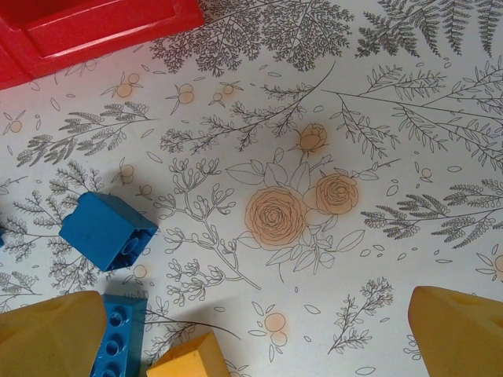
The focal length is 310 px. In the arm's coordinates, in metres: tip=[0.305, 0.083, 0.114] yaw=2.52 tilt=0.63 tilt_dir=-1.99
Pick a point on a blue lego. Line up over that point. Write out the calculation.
Blue lego: at (105, 229)
Where the gripper would land: (279, 272)
Gap right in the picture ≈ -0.096 m
Gap up in the picture ≈ 0.028 m
Picture right, in the arm's axes = (cos(yaw), sin(yaw)) = (cos(2.52), sin(2.52)) = (-0.813, 0.582)
Picture up, in the arm's axes = (-sin(yaw), cos(yaw)) = (-0.582, -0.813)
Move = gap right · picture right + gap up · picture up = -0.096 · (-0.813, 0.582) + 0.028 · (-0.582, -0.813) = (0.062, -0.079) m
New position = tip + move = (0.305, 0.083) + (0.062, -0.079) = (0.367, 0.004) m
Distance to move = √(0.062² + (-0.079)²) = 0.100 m
Lined up before the move (within 0.02 m)? 0.100 ≥ 0.02, so no
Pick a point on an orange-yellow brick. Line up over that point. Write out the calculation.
Orange-yellow brick: at (198, 357)
Where the gripper would land: (279, 272)
Gap right in the picture ≈ -0.042 m
Gap up in the picture ≈ -0.041 m
Picture right, in the arm's axes = (cos(yaw), sin(yaw)) = (cos(2.52), sin(2.52)) = (-0.813, 0.582)
Picture up, in the arm's axes = (-sin(yaw), cos(yaw)) = (-0.582, -0.813)
Move = gap right · picture right + gap up · picture up = -0.042 · (-0.813, 0.582) + (-0.041) · (-0.582, -0.813) = (0.058, 0.009) m
New position = tip + move = (0.305, 0.083) + (0.058, 0.009) = (0.363, 0.092) m
Distance to move = √(0.058² + 0.009²) = 0.059 m
Lined up before the move (within 0.02 m)? 0.059 ≥ 0.02, so no
